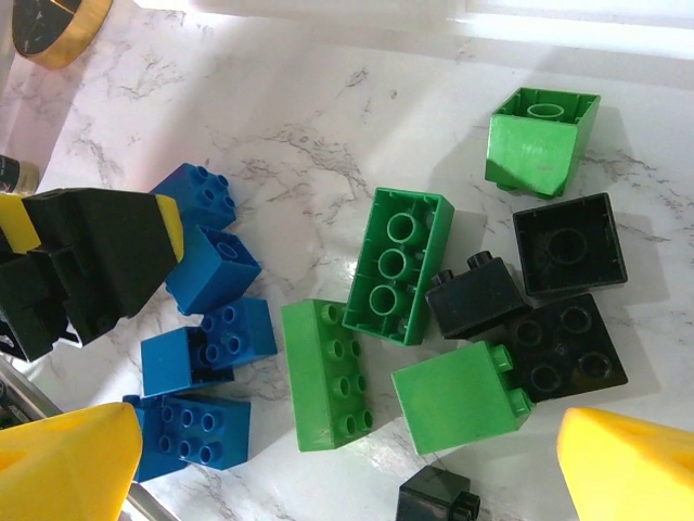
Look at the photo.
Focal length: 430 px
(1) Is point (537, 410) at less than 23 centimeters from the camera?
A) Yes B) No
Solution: A
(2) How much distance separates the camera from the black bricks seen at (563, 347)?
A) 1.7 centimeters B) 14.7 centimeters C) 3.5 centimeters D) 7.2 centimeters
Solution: B
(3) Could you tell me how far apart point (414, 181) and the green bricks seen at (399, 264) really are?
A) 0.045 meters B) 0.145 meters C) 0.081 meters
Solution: A
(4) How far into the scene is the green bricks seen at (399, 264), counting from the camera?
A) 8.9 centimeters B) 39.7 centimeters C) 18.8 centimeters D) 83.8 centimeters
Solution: C
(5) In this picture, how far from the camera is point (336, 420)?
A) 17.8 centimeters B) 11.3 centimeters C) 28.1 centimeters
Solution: A
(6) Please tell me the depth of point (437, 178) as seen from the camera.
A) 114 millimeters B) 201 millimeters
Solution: B
